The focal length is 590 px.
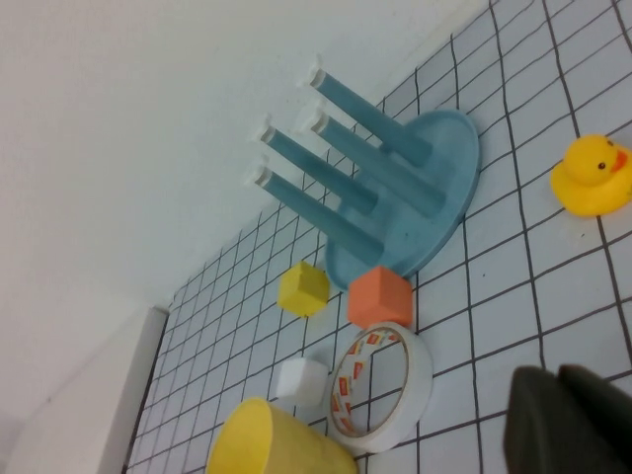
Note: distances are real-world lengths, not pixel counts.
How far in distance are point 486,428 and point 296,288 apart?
201 mm

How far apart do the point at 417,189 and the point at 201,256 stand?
0.421 meters

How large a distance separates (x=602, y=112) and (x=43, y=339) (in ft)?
2.820

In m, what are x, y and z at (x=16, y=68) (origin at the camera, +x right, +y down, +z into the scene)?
(-0.293, -0.177, 0.605)

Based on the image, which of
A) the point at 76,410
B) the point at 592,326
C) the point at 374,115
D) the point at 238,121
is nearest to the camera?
the point at 592,326

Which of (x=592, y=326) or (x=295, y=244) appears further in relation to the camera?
(x=295, y=244)

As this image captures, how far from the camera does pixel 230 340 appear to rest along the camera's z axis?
0.611 meters

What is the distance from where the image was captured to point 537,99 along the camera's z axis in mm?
417

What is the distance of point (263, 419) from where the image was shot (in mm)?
383

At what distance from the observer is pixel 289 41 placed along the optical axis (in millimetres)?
571

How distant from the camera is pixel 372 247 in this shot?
0.456m

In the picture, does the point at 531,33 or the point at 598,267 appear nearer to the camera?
the point at 598,267

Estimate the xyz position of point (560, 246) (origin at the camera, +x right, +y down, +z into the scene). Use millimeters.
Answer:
(143, 1, 341)

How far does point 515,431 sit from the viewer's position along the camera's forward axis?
0.358 feet

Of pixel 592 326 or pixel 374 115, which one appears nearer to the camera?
pixel 592 326

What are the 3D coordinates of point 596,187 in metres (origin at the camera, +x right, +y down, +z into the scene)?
(0.151, -0.030, 0.315)

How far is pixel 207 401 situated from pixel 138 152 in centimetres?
28.5

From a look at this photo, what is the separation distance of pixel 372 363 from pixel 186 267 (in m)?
0.443

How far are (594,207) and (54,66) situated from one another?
51.7 centimetres

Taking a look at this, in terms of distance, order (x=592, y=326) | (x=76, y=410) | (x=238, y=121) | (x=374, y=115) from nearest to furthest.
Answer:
(x=592, y=326) < (x=374, y=115) < (x=238, y=121) < (x=76, y=410)

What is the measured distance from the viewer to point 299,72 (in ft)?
1.950

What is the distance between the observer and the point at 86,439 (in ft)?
2.553

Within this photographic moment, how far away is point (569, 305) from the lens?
1.043ft
